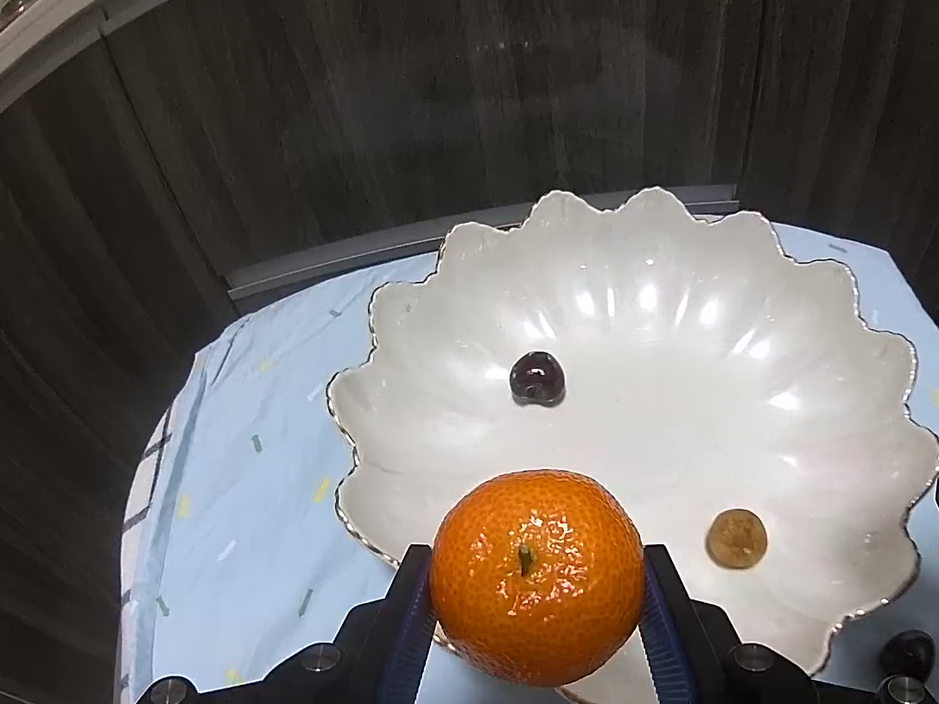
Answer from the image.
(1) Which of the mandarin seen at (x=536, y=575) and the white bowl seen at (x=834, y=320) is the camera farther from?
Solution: white bowl
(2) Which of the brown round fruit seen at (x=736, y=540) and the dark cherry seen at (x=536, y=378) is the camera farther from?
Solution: dark cherry
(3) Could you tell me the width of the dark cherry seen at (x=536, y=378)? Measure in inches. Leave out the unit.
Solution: 1.2
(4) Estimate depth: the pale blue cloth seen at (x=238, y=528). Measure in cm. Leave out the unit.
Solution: 26.6
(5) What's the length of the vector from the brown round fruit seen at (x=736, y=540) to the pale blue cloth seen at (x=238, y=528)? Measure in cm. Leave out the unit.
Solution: 26.2
